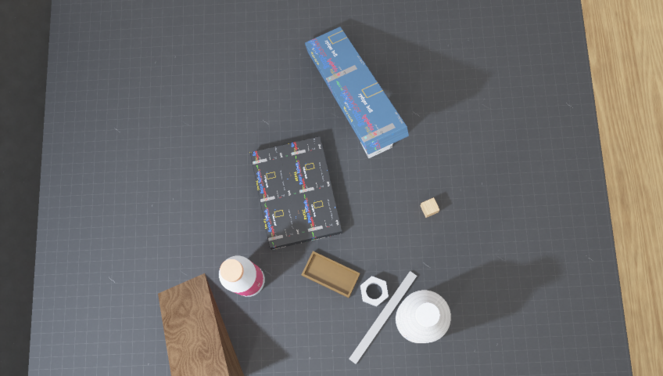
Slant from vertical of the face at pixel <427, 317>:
90°
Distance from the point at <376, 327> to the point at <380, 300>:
4cm
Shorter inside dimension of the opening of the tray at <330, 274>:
3cm
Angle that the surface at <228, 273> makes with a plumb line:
90°
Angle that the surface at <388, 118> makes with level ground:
24°
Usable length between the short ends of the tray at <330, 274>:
7cm
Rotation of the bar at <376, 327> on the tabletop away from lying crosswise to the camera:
54°
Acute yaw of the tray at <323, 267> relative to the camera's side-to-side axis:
26°
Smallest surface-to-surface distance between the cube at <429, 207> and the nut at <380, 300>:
12cm
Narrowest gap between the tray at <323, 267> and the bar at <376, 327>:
5cm
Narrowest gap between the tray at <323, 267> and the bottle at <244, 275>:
6cm
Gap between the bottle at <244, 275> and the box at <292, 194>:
3cm
